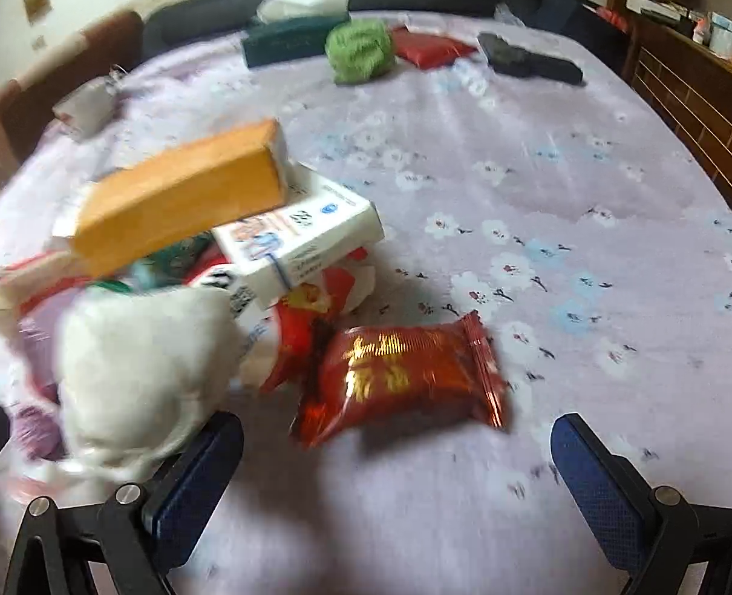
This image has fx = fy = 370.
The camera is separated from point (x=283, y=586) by 3.9 in.
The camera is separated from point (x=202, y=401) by 3.5 in.
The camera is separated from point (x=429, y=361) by 4.7 in.
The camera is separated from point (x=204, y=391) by 3.5 in.
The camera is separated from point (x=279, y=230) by 4.8 in.
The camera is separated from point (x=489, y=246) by 7.3 in.
